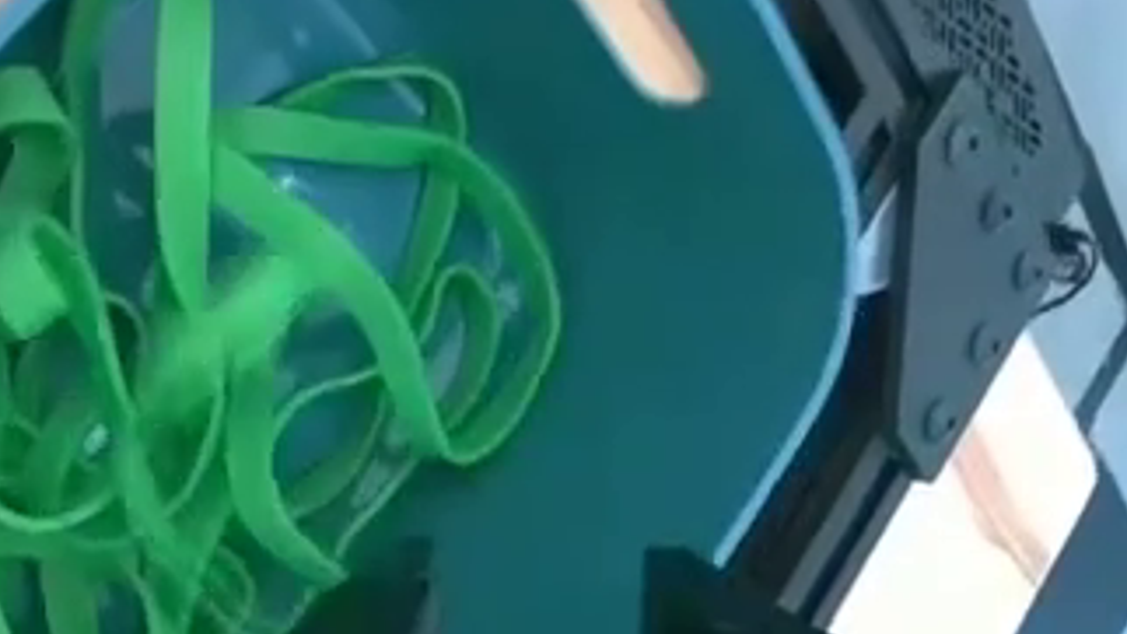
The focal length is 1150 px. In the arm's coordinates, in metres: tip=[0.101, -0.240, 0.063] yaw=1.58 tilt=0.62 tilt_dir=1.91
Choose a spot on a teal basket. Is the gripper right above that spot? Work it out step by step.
Teal basket: pixel (719, 208)
Spot straight below the gripper: (291, 466)
Error right in the picture ≈ 0.053 m
Error up in the picture ≈ 0.035 m
Picture right, in the arm's axes = (cos(yaw), sin(yaw)) = (cos(1.58), sin(1.58)) = (-0.009, 1.000)
Picture up, in the arm's axes = (-sin(yaw), cos(yaw)) = (-1.000, -0.009)
Move = error right * picture right + error up * picture up = 0.053 * (-0.009, 1.000) + 0.035 * (-1.000, -0.009) = (-0.035, 0.053) m
New position = tip + move = (0.101, -0.240) + (-0.035, 0.053) = (0.066, -0.187) m
Distance to move = sqrt((-0.035)^2 + 0.053^2) = 0.064 m
Lined up (within 0.02 m)? 0.064 >= 0.02, so no
